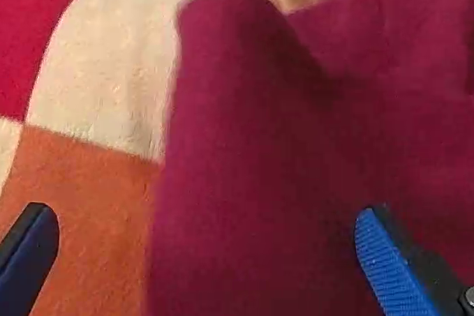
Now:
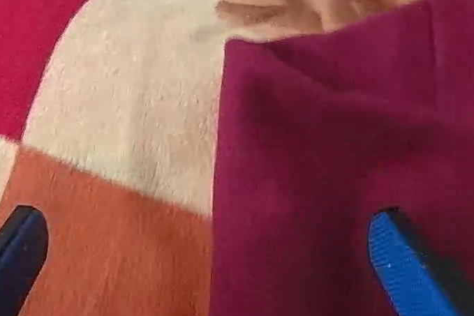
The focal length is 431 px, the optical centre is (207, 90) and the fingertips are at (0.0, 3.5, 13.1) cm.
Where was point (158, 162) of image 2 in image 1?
[153, 129]
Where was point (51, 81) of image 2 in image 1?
[49, 65]
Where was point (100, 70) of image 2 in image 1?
[95, 53]
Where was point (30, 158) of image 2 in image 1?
[35, 135]
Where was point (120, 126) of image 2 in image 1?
[118, 101]
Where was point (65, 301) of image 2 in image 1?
[78, 259]
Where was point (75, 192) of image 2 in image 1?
[80, 162]
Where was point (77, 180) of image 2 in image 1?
[81, 151]
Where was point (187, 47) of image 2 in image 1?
[171, 31]
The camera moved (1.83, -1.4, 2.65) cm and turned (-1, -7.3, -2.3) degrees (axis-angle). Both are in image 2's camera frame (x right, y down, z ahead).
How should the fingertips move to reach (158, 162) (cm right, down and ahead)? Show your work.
In image 1: (153, 129)
Lens distortion: small
Corrected for the turn = (153, 129) rotated by (1, 7.3, 2.3) degrees = (207, 120)
Parallax in x = 207 - 158 = 49 px
Pixels from centre = 207 - 207 = 0 px
Depth = (focal length * move right - pixels from centre * move ahead) / parallax = (431 * 1.83 - 0 * 2.65) / 49 = (788.73 - 0) / 49 = 788.73 / 49 = 16.1 cm
Right of the camera = (x - centre x) * depth / focal length = (158 - 207) * 16.1 / 431 = -1.8 cm
Down from the camera = (y - centre y) * depth / focal length = (162 - 90) * 16.1 / 431 = 2.7 cm
Offset = (right, down, depth) - fingertips = (-1.8, 2.7, 16.1) - (0.0, 3.5, 13.1) = (-1.8, -0.8, 3.0) cm
If I closed now, would that point be between the fingertips? no
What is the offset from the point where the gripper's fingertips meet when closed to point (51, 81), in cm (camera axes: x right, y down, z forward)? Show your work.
In image 1: (49, 65)
Lens distortion: small
Corrected for the turn = (49, 65) rotated by (1, 7.3, 2.3) degrees = (110, 53)
Parallax in x = 110 - 51 = 59 px
Pixels from centre = 110 - 207 = -97 px
Depth = (focal length * move right - pixels from centre * move ahead) / parallax = (431 * 1.83 - (-97) * 2.65) / 59 = (788.73 - (-257.05)) / 59 = 1045.78 / 59 = 17.7 cm
Right of the camera ~ -6.8 cm
Down from the camera ~ -0.4 cm
Offset = (right, down, depth) - fingertips = (-6.8, -0.4, 17.7) - (0.0, 3.5, 13.1) = (-6.8, -3.9, 4.6) cm
If I closed now, would that point be between the fingertips? no
